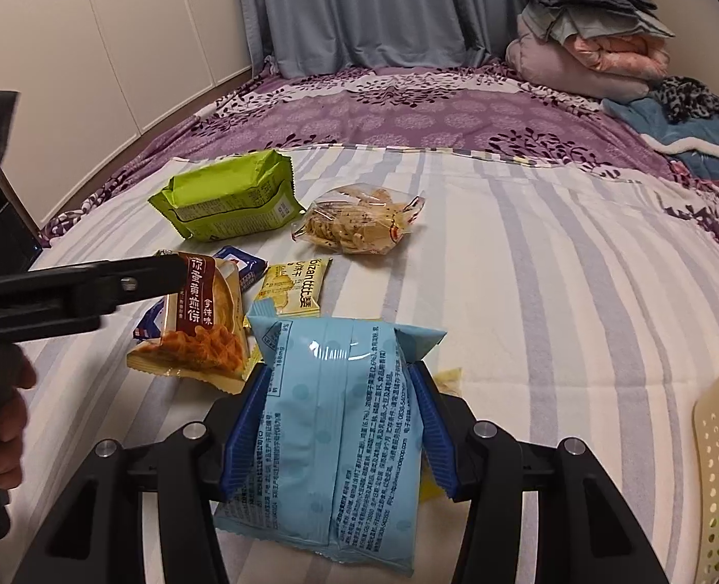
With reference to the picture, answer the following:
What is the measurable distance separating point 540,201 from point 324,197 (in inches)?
9.52

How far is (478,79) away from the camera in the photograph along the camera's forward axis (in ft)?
2.92

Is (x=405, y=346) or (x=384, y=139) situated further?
(x=384, y=139)

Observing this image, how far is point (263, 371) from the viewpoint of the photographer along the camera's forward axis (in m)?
0.10

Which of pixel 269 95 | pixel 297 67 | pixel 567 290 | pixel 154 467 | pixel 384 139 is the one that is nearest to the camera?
pixel 154 467

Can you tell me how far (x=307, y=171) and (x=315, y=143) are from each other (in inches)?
5.76

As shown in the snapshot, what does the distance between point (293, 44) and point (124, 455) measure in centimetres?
153.8

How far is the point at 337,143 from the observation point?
2.017 feet

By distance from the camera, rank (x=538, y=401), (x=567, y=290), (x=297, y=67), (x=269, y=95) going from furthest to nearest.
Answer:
1. (x=297, y=67)
2. (x=269, y=95)
3. (x=567, y=290)
4. (x=538, y=401)

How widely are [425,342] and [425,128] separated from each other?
64.8 cm

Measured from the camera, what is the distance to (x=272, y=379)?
9.8 centimetres

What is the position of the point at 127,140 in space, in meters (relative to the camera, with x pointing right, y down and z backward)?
(-0.688, -0.456, -0.682)

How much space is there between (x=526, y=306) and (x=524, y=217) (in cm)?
12.4

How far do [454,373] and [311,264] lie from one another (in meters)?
0.13

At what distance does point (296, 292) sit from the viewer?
0.21 metres

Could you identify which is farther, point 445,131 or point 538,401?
point 445,131

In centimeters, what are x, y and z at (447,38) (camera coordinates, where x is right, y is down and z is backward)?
(37.6, -102.1, -94.2)

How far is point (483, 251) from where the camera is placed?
9.72 inches

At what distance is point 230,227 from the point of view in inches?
11.49

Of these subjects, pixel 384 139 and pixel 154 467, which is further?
pixel 384 139

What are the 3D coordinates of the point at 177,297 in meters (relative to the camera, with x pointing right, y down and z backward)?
(-0.105, 0.003, -0.163)

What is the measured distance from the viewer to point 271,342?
11.0 centimetres

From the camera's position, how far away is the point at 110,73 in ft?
1.74
